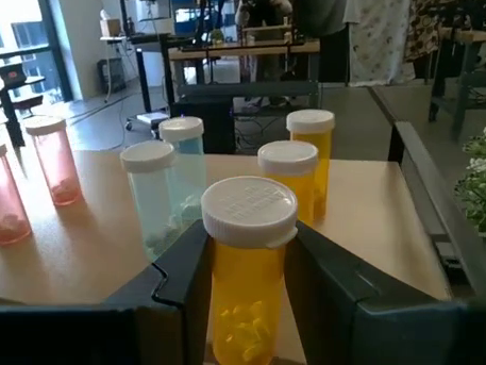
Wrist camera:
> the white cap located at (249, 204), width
~2.5 cm
